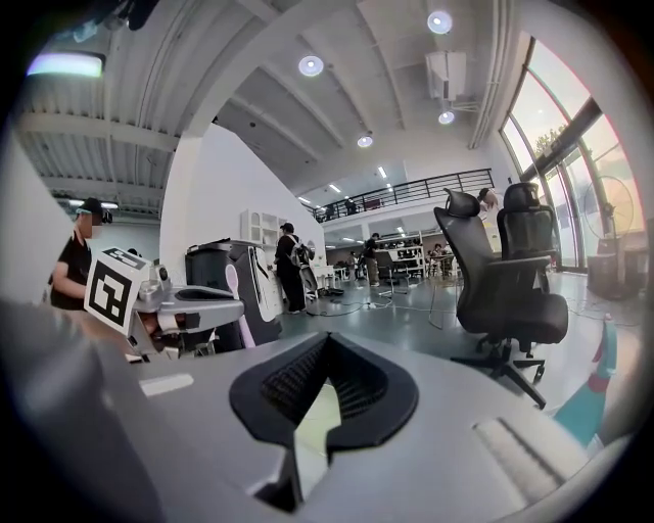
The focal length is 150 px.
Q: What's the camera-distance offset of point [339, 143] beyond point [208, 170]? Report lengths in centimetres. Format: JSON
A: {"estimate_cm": 358}
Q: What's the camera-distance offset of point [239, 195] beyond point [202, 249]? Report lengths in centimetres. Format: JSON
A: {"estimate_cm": 143}
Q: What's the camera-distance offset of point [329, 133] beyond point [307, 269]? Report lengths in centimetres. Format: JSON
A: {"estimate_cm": 247}
